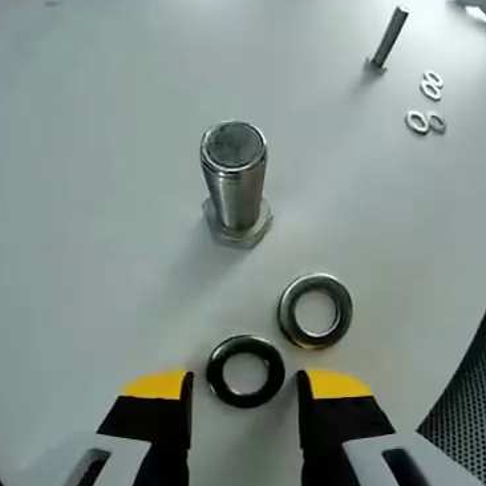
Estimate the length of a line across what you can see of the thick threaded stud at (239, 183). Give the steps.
Physical span ~ 1.7 cm
Edge pixels: (206, 185), (263, 182)
Apparent span = sqrt((263 - 206)**2 + (185 - 182)**2) = 57 px
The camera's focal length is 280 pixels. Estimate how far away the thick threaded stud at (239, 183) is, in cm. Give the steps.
Distance from the camera = focal length * physical span / apparent span = 280 * 1.7 / 57 = 8.4 cm
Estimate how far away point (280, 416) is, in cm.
11.6
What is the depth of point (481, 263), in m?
0.129
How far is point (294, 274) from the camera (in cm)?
13.0
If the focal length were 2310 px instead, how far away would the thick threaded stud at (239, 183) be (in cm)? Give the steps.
Distance from the camera = focal length * physical span / apparent span = 2310 * 1.7 / 57 = 68.9 cm
